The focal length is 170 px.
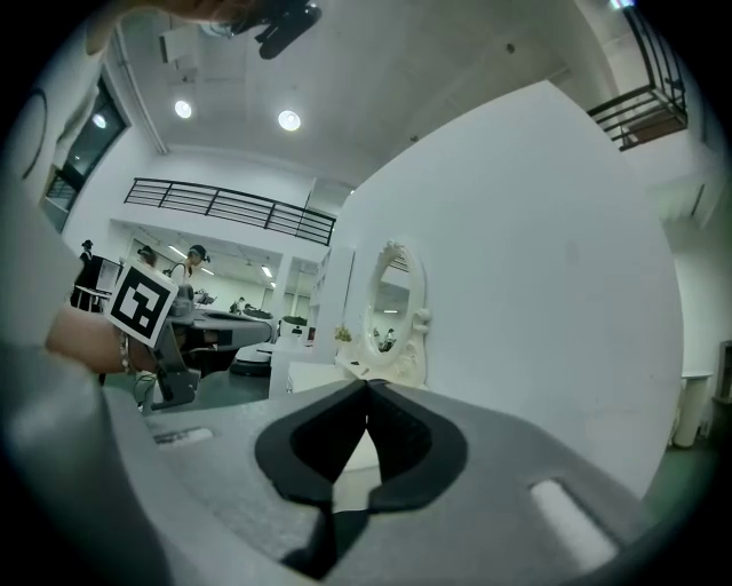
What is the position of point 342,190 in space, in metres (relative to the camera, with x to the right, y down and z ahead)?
(-0.786, -3.211, 4.986)

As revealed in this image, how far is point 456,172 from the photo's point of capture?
68.8 cm

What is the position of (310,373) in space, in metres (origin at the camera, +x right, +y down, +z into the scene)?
(-0.344, 0.498, 0.958)

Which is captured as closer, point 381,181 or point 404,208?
point 404,208

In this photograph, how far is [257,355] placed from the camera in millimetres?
2377

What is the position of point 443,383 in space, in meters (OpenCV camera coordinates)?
(0.264, 0.322, 0.528)

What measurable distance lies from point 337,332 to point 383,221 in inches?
37.91

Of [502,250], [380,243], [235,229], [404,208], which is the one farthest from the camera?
[235,229]

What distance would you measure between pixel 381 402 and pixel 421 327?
2.044 ft

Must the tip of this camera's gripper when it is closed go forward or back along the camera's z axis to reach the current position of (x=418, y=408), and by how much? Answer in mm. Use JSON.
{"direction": "back", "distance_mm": 36}

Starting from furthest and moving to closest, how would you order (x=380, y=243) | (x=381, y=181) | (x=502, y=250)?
(x=381, y=181), (x=380, y=243), (x=502, y=250)

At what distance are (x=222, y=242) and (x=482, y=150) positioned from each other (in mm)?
4603

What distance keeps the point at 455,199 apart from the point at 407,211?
0.412 metres

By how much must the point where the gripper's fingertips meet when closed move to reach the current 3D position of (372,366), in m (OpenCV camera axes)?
(0.035, 0.366, 0.803)

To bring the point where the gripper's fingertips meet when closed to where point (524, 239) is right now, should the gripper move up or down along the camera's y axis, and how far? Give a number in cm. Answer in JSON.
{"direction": "up", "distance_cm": 20.3}

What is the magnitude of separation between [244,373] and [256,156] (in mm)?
5331

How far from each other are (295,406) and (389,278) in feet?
3.439

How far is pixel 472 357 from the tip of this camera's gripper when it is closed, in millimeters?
509

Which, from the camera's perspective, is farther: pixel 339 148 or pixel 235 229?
pixel 339 148

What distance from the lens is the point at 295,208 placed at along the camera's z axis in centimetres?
388.7

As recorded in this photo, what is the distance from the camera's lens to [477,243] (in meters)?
0.540

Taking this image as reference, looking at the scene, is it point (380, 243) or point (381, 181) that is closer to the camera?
point (380, 243)

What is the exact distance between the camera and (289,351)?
1.494m

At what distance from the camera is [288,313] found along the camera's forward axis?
16.304 ft

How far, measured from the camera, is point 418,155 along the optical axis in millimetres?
1089

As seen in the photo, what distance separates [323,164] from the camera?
13.846ft

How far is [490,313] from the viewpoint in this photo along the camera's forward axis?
1.480 feet
